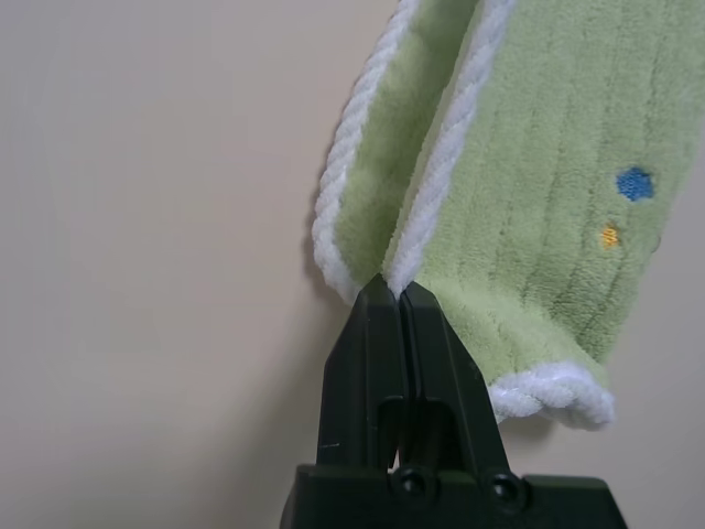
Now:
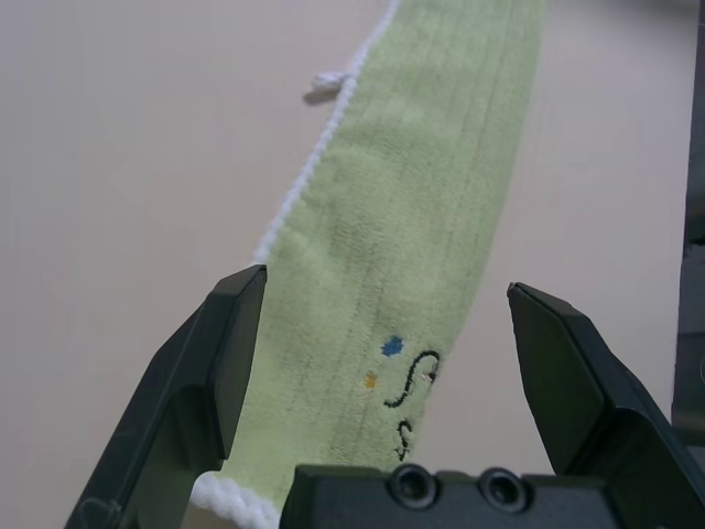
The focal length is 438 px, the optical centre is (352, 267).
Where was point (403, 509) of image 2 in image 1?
on the gripper
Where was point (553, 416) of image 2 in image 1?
on the gripper
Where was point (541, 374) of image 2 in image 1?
on the gripper
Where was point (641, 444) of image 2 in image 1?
on the gripper
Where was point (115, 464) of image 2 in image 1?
on the gripper
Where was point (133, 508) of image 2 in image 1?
on the gripper
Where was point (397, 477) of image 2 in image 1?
on the gripper
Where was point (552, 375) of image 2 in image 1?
on the gripper
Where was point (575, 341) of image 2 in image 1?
on the gripper
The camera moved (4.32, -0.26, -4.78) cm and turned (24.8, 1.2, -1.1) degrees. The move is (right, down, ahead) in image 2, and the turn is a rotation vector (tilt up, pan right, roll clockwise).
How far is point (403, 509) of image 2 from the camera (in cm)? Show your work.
In image 1: it moves with the camera, so can't triangulate
Estimated depth ≈ 5.7 cm
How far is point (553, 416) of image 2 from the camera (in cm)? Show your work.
In image 1: it moves with the camera, so can't triangulate
Estimated depth ≈ 9.6 cm
